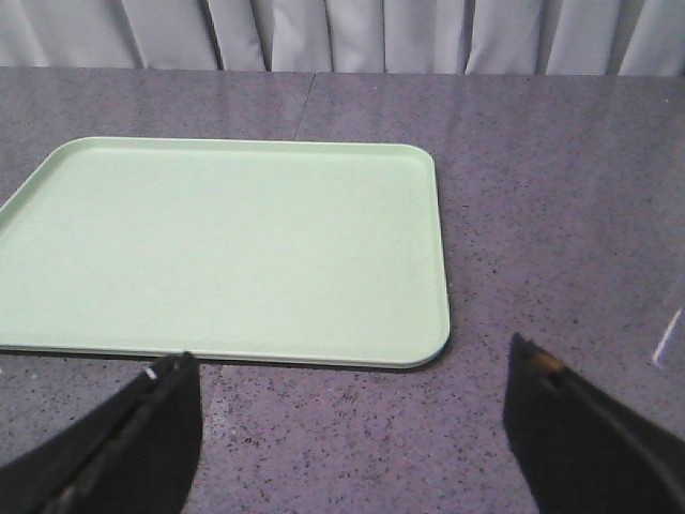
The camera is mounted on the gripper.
I need to line up with the tray at pixel [253, 251]. How far sideways? A rough figure will do.
Answer: Left 3 in
Is the tray at pixel [253, 251] still farther away than 9 in along the line the tool tip is pointing?
Answer: Yes
